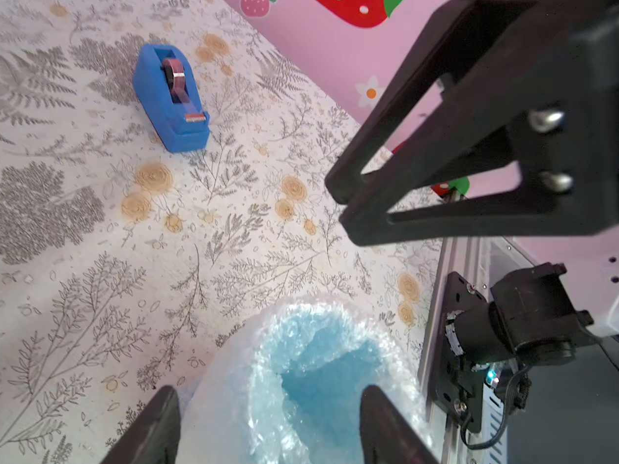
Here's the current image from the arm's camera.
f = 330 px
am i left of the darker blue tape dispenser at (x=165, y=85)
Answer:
no
